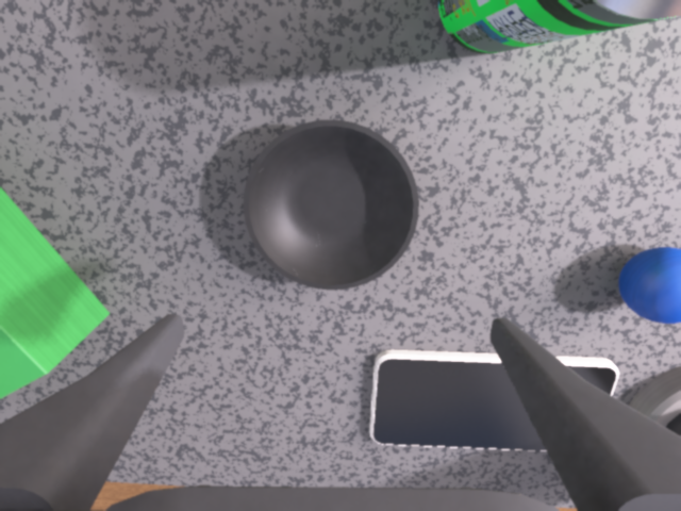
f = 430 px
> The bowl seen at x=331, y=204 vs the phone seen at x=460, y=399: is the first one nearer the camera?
yep
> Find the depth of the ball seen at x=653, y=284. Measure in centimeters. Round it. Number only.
22
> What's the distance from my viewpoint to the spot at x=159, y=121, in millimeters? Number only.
232
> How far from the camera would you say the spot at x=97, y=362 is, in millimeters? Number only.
293
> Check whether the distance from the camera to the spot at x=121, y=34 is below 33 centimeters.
yep
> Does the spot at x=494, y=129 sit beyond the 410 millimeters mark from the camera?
nope
